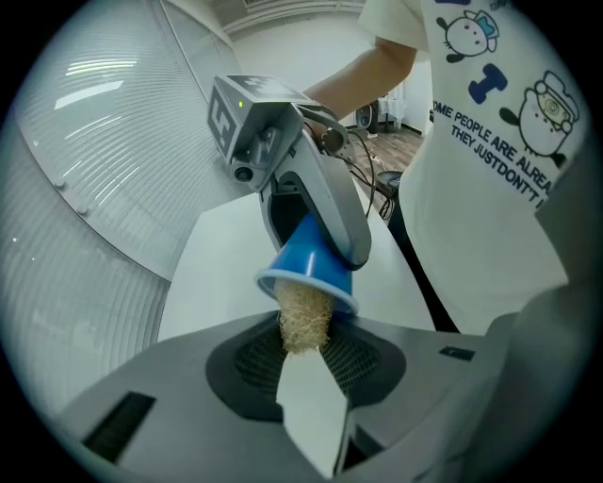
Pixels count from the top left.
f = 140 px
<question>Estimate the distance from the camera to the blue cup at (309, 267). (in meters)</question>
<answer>0.074 m.</answer>
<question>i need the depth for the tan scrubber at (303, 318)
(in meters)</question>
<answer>0.086 m.</answer>
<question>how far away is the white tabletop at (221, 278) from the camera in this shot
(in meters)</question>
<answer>0.292 m.</answer>
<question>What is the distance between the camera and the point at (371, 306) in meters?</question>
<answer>0.192 m.</answer>
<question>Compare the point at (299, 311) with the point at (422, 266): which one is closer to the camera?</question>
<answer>The point at (299, 311).</answer>
